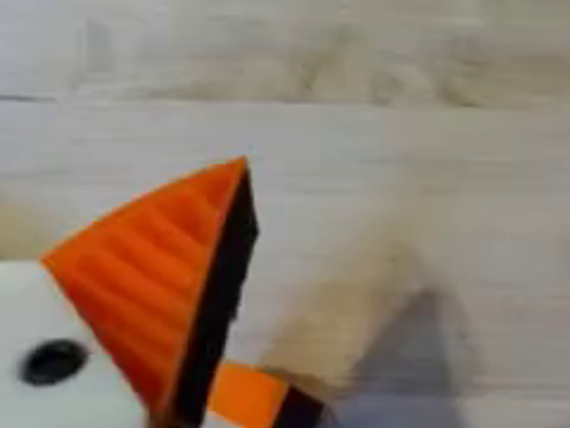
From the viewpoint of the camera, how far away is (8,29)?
48.1cm

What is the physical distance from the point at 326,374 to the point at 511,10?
0.670 ft

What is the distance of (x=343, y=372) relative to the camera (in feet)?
1.302

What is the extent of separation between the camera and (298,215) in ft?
1.385

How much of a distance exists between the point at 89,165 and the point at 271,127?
9.0 cm

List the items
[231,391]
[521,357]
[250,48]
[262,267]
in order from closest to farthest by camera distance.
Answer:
[231,391]
[521,357]
[262,267]
[250,48]

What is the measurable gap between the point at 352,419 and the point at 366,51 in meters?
0.180

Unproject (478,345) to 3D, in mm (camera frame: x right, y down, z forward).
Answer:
(87, 59, 389)

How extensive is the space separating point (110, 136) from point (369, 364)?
0.564ft

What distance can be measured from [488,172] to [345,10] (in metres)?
0.116

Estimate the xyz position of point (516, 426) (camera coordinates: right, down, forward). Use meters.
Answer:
(0.100, 0.092, 0.376)

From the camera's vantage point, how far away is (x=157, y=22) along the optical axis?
46.8 centimetres

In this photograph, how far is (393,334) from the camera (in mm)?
398

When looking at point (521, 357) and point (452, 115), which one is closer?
point (521, 357)

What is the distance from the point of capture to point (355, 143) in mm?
427

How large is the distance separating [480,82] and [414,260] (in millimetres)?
97

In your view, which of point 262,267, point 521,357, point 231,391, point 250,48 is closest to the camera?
point 231,391

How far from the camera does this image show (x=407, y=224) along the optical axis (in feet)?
1.348

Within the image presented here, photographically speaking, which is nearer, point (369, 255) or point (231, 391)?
point (231, 391)

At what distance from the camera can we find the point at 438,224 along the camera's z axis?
0.408 m

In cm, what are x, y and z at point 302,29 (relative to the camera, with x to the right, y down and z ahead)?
(0.9, -9.6, 45.1)

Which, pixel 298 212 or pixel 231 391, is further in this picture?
pixel 298 212

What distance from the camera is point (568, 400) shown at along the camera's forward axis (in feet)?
1.229
